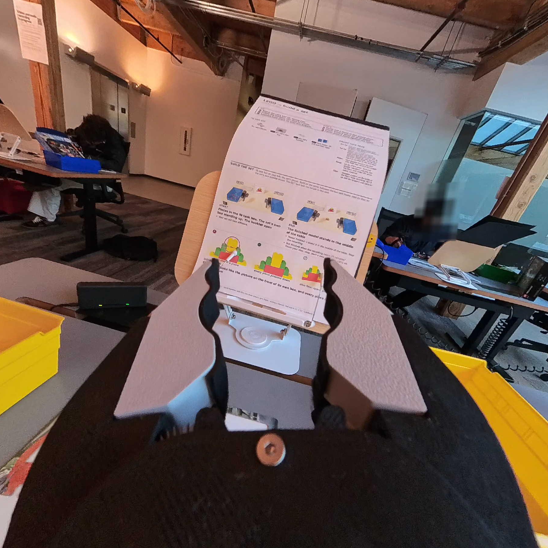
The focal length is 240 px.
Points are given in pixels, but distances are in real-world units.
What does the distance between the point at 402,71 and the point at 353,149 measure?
14.741 ft

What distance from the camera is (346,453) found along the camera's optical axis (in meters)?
0.05

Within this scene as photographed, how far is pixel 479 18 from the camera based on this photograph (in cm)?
292.2

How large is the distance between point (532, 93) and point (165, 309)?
488.2 centimetres

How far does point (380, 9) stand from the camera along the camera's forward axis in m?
3.40

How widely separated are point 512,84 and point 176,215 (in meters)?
4.90

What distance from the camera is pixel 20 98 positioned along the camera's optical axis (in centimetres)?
444.8

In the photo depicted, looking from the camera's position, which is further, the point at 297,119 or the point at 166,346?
the point at 297,119

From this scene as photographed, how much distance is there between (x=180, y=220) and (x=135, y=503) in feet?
14.25

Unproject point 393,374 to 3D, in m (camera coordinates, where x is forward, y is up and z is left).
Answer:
(0.068, -0.029, -0.034)

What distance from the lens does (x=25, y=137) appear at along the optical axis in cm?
179.6

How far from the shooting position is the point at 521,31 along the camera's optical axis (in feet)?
9.11

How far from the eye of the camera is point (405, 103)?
374.3 cm

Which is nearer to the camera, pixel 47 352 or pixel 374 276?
pixel 47 352

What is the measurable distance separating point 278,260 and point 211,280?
33.3cm

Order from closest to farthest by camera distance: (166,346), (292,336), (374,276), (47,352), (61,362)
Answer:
(166,346) < (47,352) < (61,362) < (292,336) < (374,276)

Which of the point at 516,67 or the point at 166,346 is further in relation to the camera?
the point at 516,67

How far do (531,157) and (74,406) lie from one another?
3.43 m

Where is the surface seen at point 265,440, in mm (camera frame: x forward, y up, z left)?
(51, -36, 2)

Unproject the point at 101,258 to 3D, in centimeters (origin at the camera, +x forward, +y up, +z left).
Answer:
(223.4, 13.5, 156.0)

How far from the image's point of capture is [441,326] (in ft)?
8.41

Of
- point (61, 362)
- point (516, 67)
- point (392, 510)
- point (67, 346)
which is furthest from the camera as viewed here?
point (516, 67)

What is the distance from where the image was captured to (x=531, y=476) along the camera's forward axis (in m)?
0.38
